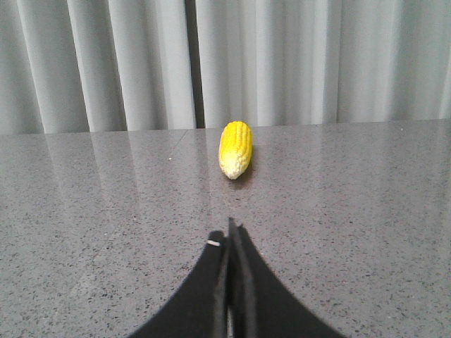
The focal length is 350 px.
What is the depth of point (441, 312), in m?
0.23
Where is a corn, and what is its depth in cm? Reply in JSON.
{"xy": [235, 149], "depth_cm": 46.0}
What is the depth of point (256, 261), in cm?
9.0
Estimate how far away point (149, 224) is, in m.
0.36
